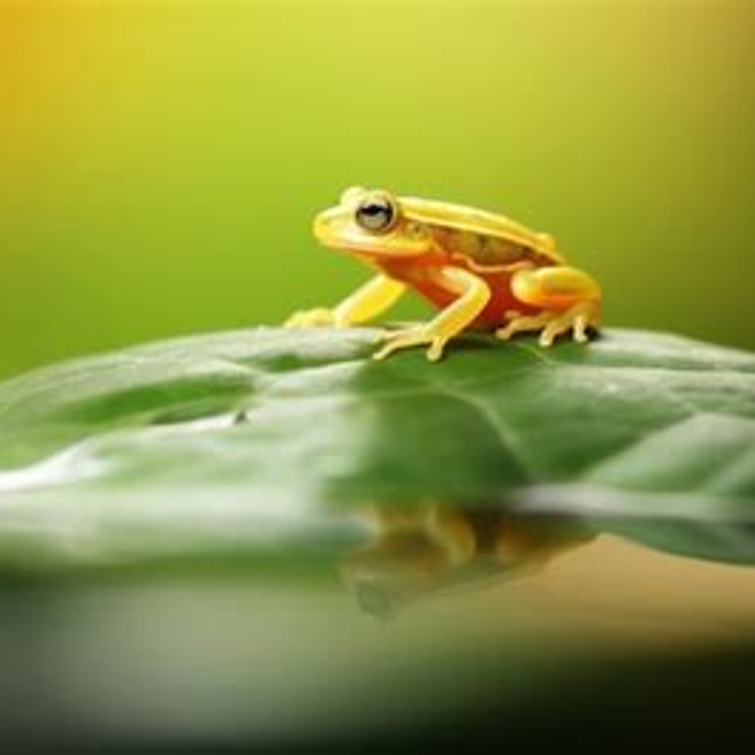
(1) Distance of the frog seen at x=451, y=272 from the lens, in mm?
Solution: 274 millimeters from the camera.
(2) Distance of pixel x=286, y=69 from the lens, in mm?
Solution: 304 millimeters from the camera.
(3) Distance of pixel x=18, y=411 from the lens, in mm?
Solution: 249 millimeters from the camera.
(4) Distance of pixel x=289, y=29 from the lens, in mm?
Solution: 303 millimeters from the camera.
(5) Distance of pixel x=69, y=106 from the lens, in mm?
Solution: 305 millimeters from the camera.
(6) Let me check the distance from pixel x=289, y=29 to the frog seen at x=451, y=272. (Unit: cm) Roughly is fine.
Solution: I get 4 centimeters.
